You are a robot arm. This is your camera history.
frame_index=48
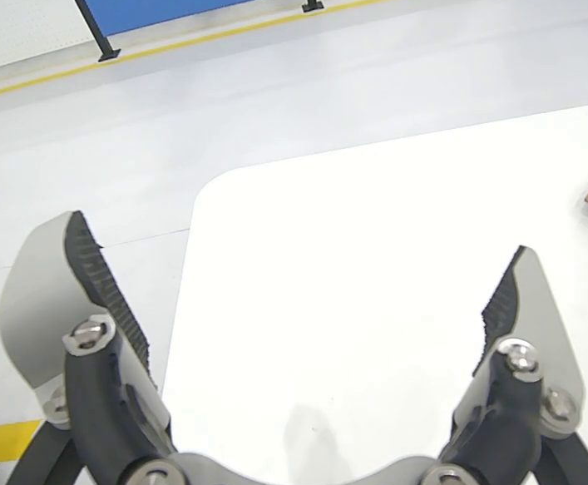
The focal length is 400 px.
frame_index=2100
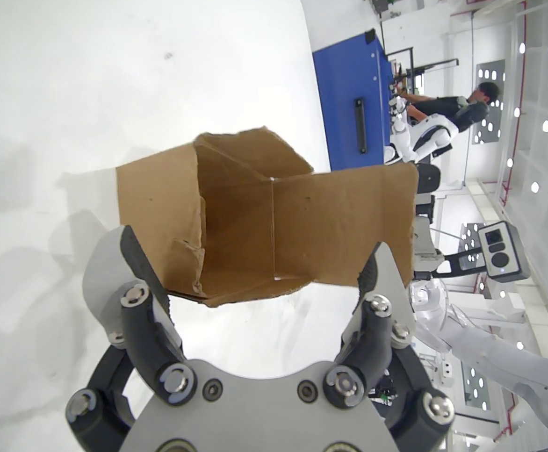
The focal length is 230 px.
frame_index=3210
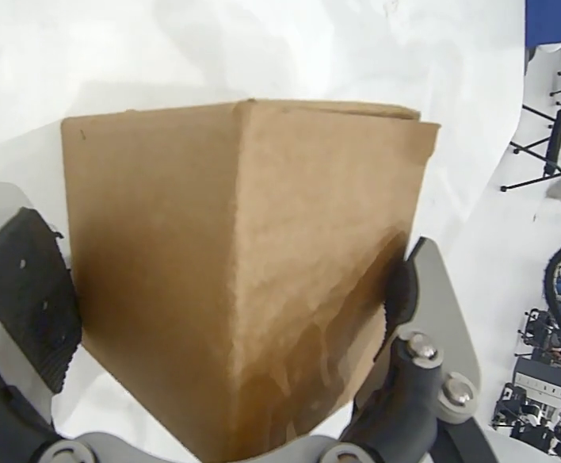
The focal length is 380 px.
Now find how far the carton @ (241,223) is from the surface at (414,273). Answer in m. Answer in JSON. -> {"estimate_m": 0.06}
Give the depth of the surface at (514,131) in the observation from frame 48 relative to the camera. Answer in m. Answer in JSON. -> {"estimate_m": 0.41}
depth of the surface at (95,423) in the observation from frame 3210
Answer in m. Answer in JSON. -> {"estimate_m": 0.14}
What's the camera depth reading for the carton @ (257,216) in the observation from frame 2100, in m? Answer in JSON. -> {"estimate_m": 0.21}
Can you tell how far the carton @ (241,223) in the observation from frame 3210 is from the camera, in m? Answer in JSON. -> {"estimate_m": 0.07}
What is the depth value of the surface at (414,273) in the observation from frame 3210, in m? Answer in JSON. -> {"estimate_m": 0.11}
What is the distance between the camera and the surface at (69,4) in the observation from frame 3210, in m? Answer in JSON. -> {"estimate_m": 0.10}
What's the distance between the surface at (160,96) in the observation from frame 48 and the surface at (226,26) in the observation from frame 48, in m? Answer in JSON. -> {"estimate_m": 0.83}
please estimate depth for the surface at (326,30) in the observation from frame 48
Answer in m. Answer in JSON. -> {"estimate_m": 2.21}
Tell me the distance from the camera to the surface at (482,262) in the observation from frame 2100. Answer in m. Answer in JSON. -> {"estimate_m": 0.28}
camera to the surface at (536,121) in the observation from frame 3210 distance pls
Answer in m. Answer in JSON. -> {"estimate_m": 4.06}
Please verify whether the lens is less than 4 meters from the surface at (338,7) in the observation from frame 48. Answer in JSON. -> {"estimate": true}
